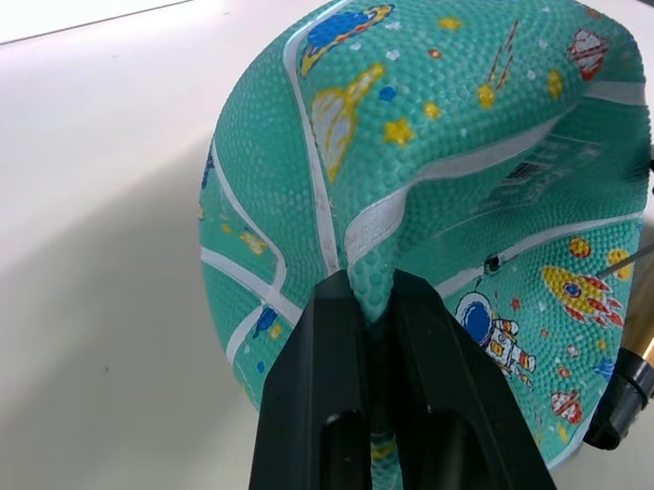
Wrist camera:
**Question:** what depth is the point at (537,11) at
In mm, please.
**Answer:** approx. 96 mm

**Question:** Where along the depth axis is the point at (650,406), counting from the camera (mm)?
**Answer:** approx. 208 mm

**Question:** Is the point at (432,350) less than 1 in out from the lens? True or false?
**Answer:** false

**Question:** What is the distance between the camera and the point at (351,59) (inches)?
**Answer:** approx. 3.2 in

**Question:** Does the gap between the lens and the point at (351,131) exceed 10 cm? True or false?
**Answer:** false

